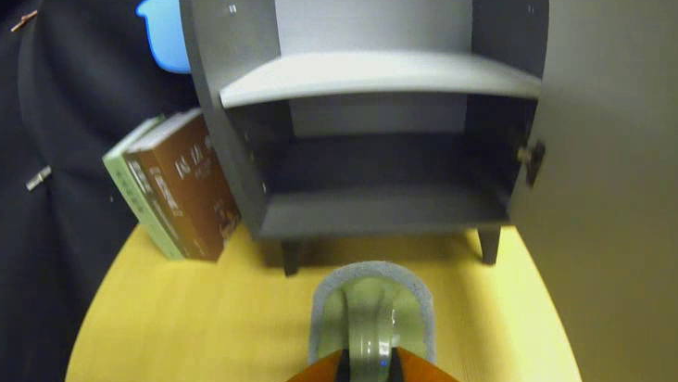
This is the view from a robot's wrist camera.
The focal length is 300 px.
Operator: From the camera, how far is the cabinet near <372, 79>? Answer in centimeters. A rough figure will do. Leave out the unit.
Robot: 27
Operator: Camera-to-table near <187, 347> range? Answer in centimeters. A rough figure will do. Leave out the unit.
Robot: 35
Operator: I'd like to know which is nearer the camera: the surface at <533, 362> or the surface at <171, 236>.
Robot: surface at <533, 362>
